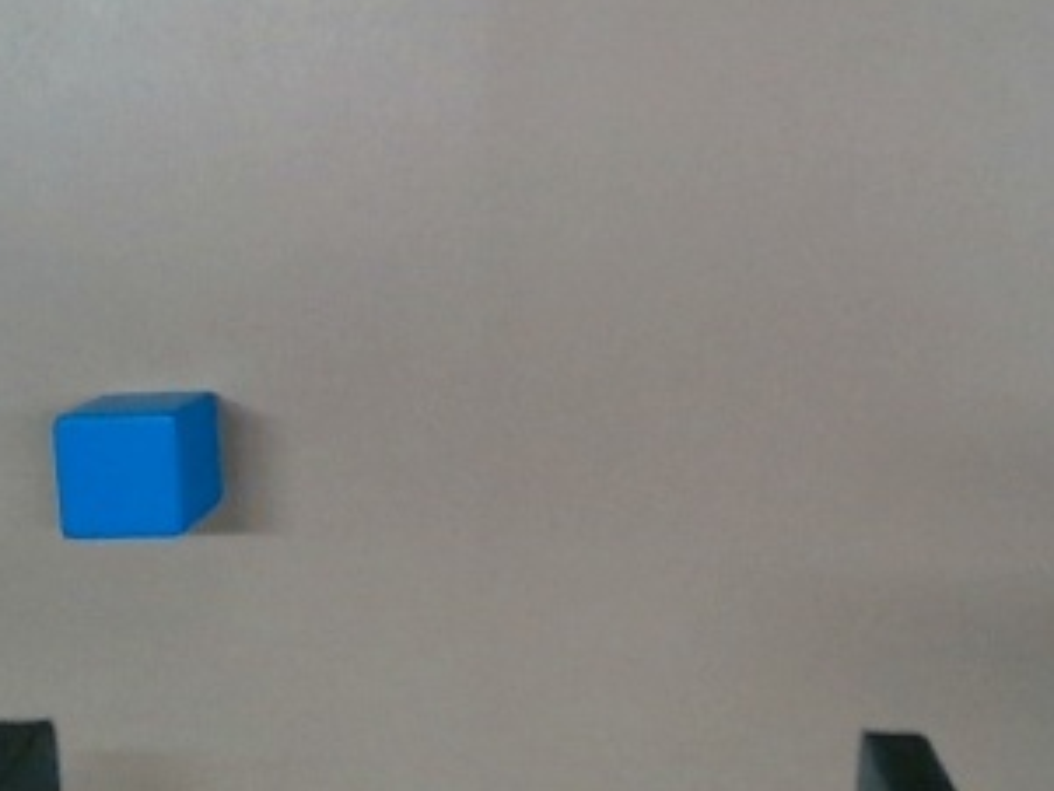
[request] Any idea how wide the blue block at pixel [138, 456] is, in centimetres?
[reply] The blue block at pixel [138, 456] is approximately 6.3 cm in width.
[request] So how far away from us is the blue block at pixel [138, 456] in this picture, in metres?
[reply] The distance between the lens and the blue block at pixel [138, 456] is 0.516 m.
